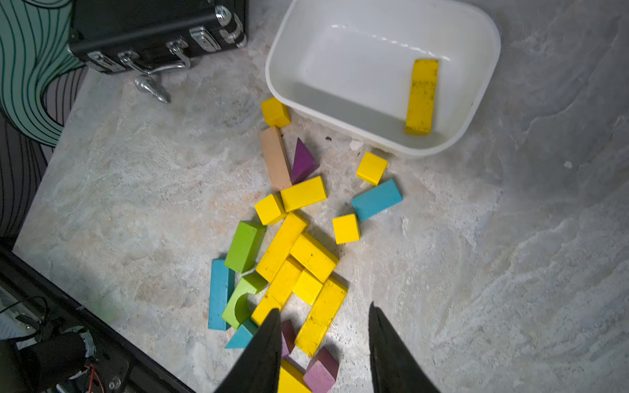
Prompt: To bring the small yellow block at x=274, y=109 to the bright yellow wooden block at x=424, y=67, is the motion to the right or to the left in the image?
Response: Right

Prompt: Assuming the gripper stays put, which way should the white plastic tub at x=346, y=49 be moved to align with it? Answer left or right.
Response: Left

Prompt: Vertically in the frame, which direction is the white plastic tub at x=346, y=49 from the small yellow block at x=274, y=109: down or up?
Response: Up

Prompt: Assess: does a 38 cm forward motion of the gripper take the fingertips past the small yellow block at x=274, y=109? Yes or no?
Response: Yes

